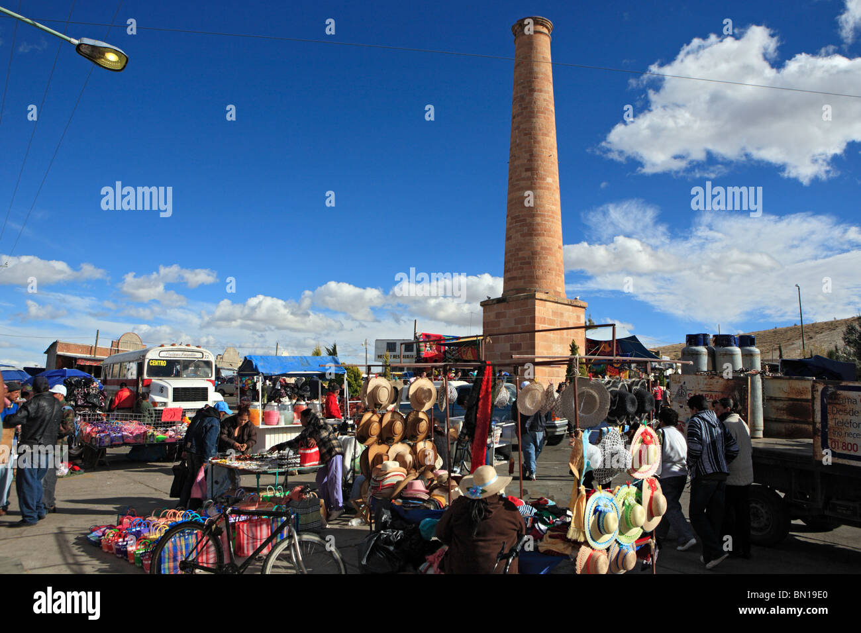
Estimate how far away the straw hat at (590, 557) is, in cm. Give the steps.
Opposite edges: (575, 559), (609, 559)
Real span: about 29.0 cm
Apparent span = 609 - 575 = 34 px
Focal length: about 530 px
Distance from the camera = focal length * real span / apparent span = 530 * 29.0 / 34 = 452.1 cm
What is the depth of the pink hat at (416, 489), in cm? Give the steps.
Opposite edges: (400, 495), (429, 495)
Real span: about 36.5 cm
Apparent span = 429 - 400 = 29 px
Distance from the camera = focal length * real span / apparent span = 530 * 36.5 / 29 = 667.1 cm
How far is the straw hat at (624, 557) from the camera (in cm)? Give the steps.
Opposite edges: (618, 542), (618, 573)
Real span: about 28.9 cm
Apparent span = 573 - 542 = 31 px
Distance from the camera = focal length * real span / apparent span = 530 * 28.9 / 31 = 494.1 cm
